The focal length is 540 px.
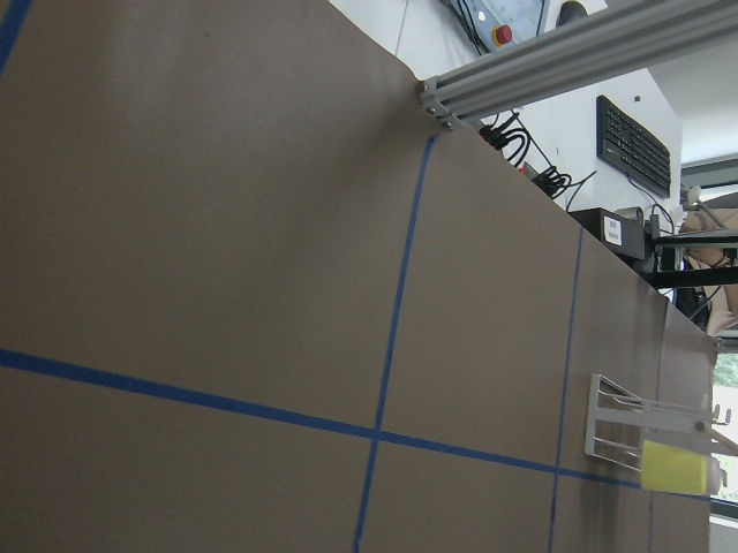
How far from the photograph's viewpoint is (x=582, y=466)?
2.564ft

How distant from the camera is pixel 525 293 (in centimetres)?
73.4

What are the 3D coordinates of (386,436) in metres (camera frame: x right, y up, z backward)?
(0.017, -0.158, -0.542)

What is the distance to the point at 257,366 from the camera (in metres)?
0.457

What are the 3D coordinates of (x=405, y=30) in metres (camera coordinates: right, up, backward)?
(0.052, 0.366, -0.786)

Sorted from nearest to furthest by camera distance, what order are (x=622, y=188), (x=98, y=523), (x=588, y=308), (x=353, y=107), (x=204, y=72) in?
(x=98, y=523)
(x=204, y=72)
(x=353, y=107)
(x=588, y=308)
(x=622, y=188)

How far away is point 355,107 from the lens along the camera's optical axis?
562 mm

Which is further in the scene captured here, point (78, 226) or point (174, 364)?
point (174, 364)

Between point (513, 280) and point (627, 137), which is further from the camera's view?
point (627, 137)

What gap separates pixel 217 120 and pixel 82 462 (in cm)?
28.4

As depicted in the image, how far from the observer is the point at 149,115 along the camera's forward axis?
1.374 feet

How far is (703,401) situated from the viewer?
3.691 feet

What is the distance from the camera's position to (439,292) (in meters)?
0.620

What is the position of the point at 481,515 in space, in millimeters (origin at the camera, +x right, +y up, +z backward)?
(130, -275, -624)

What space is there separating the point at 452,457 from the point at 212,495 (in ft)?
0.935

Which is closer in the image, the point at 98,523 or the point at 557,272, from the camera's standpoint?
the point at 98,523

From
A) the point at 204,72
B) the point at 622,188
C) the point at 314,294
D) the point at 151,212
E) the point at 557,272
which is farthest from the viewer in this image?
the point at 622,188

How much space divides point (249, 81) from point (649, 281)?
3.247ft

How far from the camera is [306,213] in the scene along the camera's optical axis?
50.7 cm

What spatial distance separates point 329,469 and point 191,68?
1.218 ft

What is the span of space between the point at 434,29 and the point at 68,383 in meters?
0.722

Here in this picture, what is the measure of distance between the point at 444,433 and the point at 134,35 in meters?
0.486

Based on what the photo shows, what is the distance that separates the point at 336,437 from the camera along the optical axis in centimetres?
50.2
